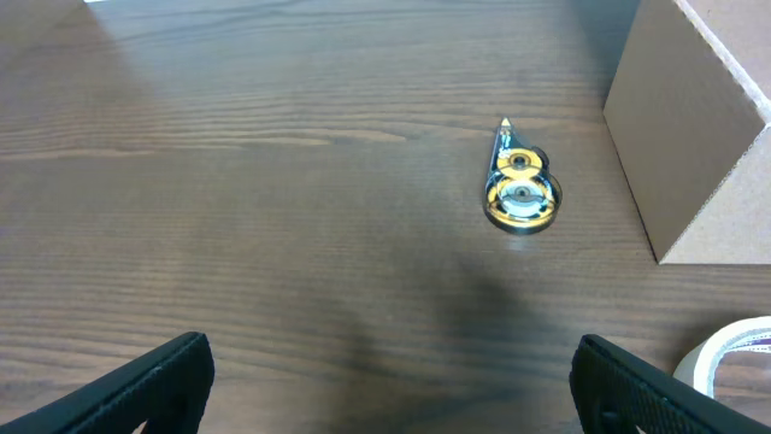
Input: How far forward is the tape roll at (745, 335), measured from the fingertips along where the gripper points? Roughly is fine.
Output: Approx. 0.06 meters.
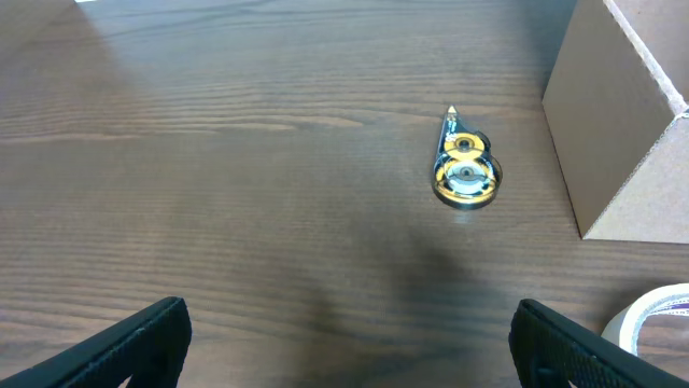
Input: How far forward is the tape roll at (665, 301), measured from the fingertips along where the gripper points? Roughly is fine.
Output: Approx. 0.06 meters.
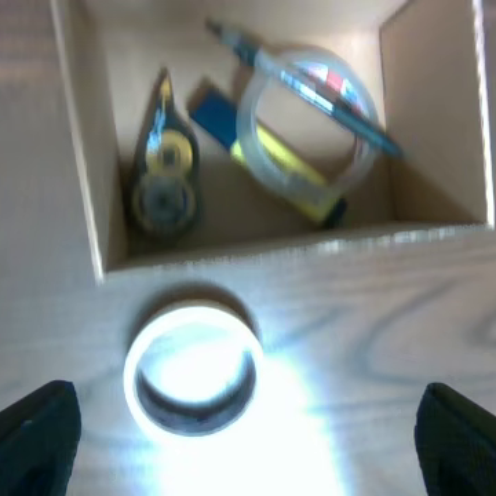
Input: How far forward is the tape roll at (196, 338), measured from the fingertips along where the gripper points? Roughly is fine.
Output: Approx. 0.18 meters.
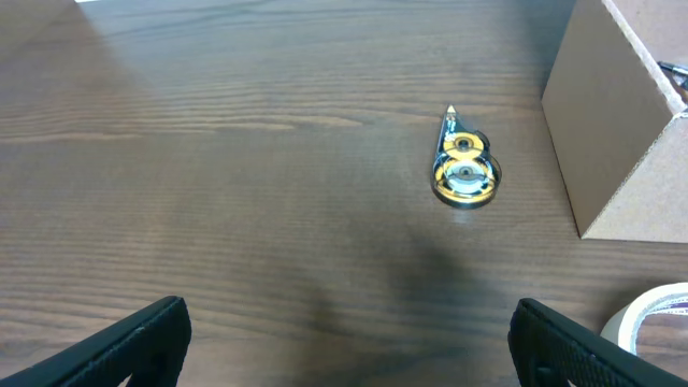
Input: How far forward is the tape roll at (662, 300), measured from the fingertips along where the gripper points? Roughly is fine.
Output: Approx. 0.06 meters.
